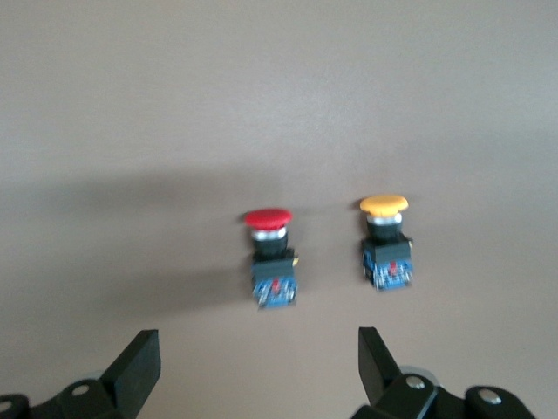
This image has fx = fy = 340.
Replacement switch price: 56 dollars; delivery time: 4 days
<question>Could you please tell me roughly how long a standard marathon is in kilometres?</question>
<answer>About 42.2 kilometres</answer>
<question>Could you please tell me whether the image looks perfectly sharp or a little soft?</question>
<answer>A little soft</answer>
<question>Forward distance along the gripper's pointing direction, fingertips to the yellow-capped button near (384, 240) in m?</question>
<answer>~0.119 m</answer>
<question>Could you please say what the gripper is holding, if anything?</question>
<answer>The gripper isn't holding anything.</answer>
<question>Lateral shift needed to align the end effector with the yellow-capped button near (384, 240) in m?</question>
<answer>0.098 m right</answer>
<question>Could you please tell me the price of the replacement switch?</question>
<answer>56 dollars</answer>
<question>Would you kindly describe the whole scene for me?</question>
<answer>Two push-button switches, one with a red cap and one with a yellow cap, lie on a plain, pale grey surface. Both have dark bodies with blue parts at the base. Black gripper fingers are visible at the bottom of the view, and soft shadows fall across the surface.</answer>
